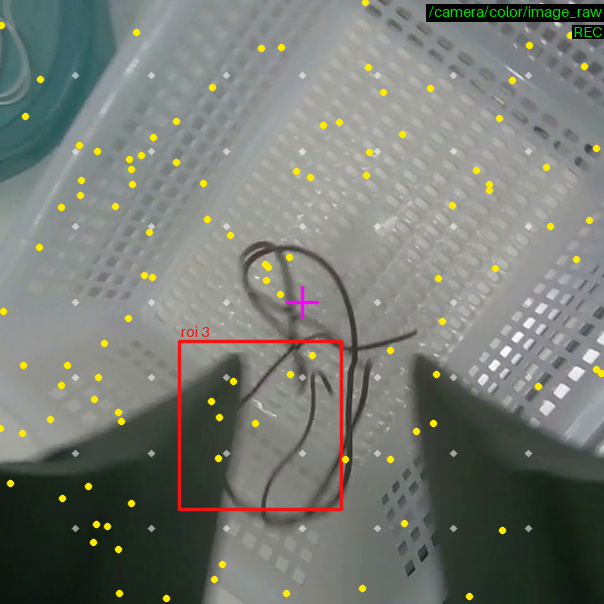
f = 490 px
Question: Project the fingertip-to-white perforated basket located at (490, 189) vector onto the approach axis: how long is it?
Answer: Close to 16.7 centimetres.

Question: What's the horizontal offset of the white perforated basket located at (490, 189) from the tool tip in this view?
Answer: My estimate is 10.1 centimetres right.

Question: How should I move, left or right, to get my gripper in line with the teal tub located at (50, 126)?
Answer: Left, that's it.

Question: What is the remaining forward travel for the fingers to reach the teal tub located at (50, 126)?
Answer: About 15.5 centimetres.

